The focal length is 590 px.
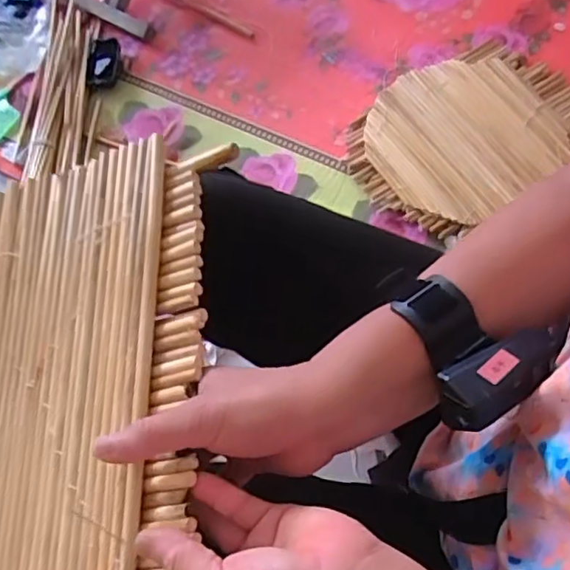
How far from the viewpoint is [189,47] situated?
116.1 centimetres

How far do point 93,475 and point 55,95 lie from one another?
907 millimetres

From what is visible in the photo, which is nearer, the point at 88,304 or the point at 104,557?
the point at 104,557

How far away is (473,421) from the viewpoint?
0.929 ft

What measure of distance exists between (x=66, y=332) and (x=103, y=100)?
31.25 inches

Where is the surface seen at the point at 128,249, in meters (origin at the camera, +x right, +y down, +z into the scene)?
(-0.092, -0.017, 0.387)

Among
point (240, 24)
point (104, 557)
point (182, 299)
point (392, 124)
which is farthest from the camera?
point (240, 24)

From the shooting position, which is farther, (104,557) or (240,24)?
(240,24)

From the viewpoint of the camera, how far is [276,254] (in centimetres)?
53.9

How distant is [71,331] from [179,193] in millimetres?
109

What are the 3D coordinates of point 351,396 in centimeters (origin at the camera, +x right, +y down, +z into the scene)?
(3.7, 6.2, 30.8)

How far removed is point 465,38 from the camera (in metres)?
1.109

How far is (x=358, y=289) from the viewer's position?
54.6 cm

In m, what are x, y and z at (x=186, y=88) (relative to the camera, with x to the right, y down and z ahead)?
(-0.158, -0.325, 1.104)

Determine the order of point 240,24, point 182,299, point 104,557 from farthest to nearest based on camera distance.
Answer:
point 240,24 > point 182,299 > point 104,557

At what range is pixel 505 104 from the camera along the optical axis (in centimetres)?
98.7

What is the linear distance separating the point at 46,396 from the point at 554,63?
1030 millimetres

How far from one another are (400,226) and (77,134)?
554 millimetres

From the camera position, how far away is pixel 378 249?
0.509m

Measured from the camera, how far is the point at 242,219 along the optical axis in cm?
51.8

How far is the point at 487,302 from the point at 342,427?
112mm

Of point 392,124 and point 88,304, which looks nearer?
point 88,304

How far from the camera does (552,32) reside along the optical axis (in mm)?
1106
